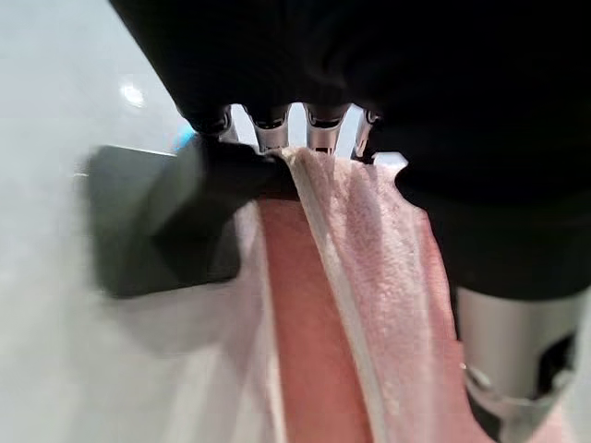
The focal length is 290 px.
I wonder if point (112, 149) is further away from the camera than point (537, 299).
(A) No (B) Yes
(B) Yes
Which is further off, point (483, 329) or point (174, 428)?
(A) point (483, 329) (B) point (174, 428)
(B) point (174, 428)
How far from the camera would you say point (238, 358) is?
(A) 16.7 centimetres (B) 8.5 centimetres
(A) 16.7 centimetres
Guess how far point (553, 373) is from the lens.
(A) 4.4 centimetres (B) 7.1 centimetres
(B) 7.1 centimetres
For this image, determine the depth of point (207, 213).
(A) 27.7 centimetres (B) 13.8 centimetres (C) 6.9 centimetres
(B) 13.8 centimetres
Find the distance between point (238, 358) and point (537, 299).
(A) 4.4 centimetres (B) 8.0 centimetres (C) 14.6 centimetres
(C) 14.6 centimetres
